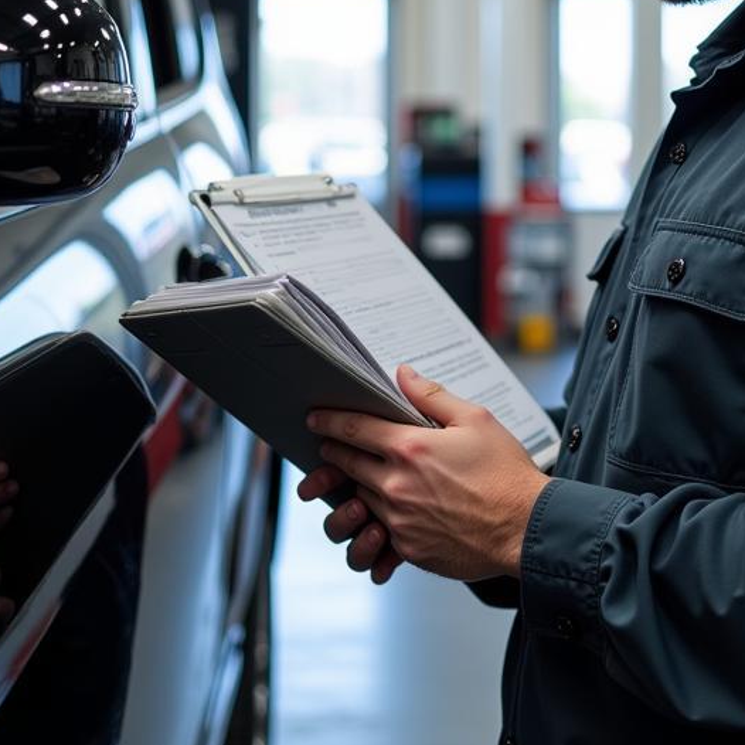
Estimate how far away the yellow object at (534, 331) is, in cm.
1031.2
